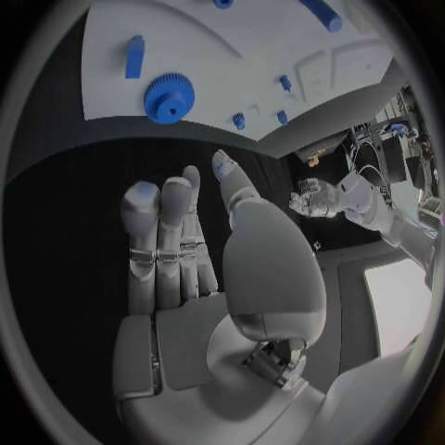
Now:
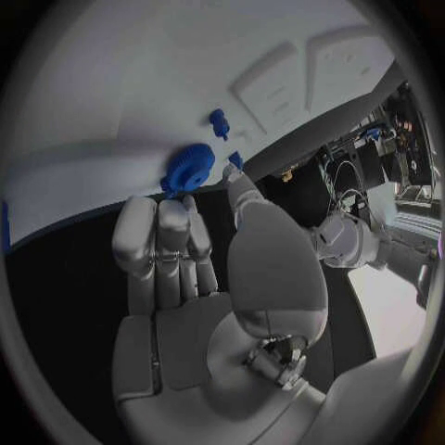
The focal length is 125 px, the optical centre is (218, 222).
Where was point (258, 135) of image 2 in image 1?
[299, 101]
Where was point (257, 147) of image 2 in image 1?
[296, 111]
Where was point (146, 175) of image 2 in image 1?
[231, 107]
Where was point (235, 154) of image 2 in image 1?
[283, 112]
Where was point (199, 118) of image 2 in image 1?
[275, 79]
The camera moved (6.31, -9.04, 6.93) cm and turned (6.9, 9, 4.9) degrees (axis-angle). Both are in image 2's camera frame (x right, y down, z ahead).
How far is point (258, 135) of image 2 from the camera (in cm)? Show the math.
In image 1: (299, 101)
Lens distortion: too large to triangulate
Depth ≈ 15.8 cm
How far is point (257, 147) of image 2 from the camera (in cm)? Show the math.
In image 1: (296, 111)
Lens distortion: too large to triangulate
Depth ≈ 20.1 cm
